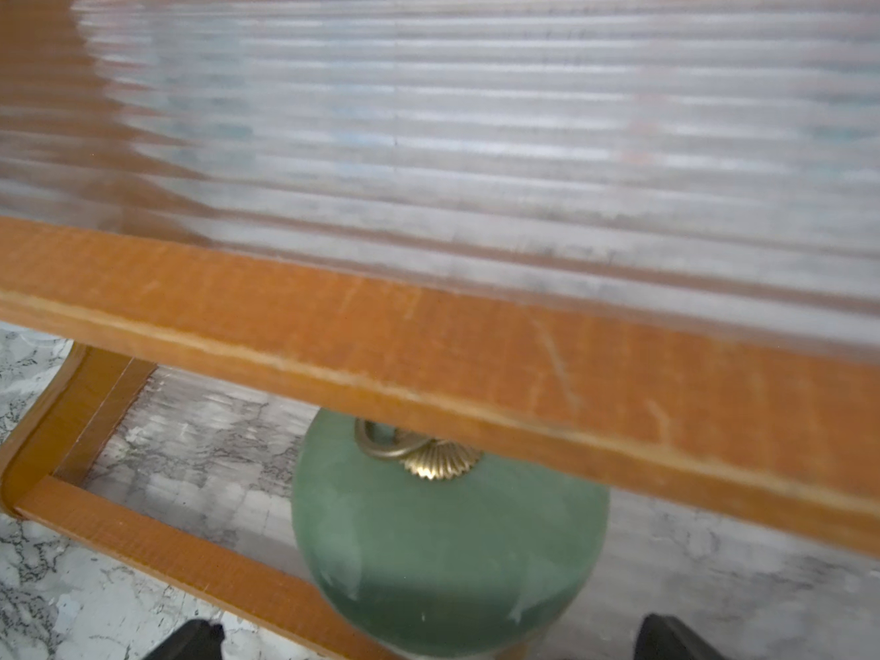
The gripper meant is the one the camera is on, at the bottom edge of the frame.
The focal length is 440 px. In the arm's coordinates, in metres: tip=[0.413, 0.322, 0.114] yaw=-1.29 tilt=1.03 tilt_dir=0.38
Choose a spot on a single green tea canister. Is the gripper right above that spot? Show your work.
Single green tea canister: pixel (447, 543)
Where the gripper would land: (441, 651)
Gap right in the picture ≈ 0.002 m
Gap up in the picture ≈ 0.018 m
Picture right, in the arm's axes = (cos(yaw), sin(yaw)) = (cos(-1.29), sin(-1.29)) = (0.277, -0.961)
Picture up, in the arm's axes = (-sin(yaw), cos(yaw)) = (0.961, 0.277)
Move = gap right × picture right + gap up × picture up = 0.002 × (0.277, -0.961) + 0.018 × (0.961, 0.277) = (0.018, 0.003) m
New position = tip + move = (0.413, 0.322) + (0.018, 0.003) = (0.431, 0.325) m
Length of the move = √(0.018² + 0.003²) = 0.018 m
Lined up (within 0.02 m)? 0.018 < 0.02, so yes
